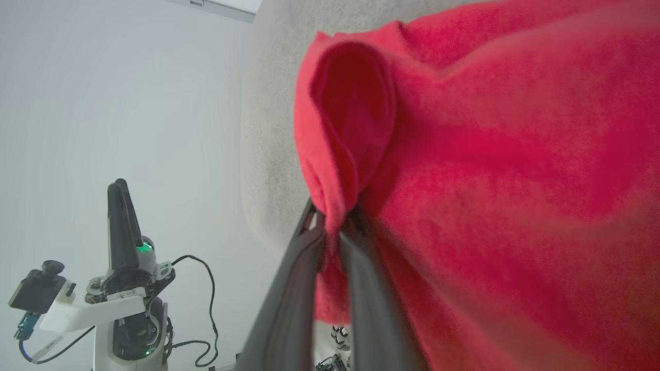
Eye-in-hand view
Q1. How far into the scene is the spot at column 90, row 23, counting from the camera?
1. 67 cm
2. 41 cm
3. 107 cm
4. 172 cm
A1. 1.

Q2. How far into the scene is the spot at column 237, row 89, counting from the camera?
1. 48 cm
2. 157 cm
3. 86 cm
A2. 3.

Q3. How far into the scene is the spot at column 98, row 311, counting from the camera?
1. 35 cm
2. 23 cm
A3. 2.

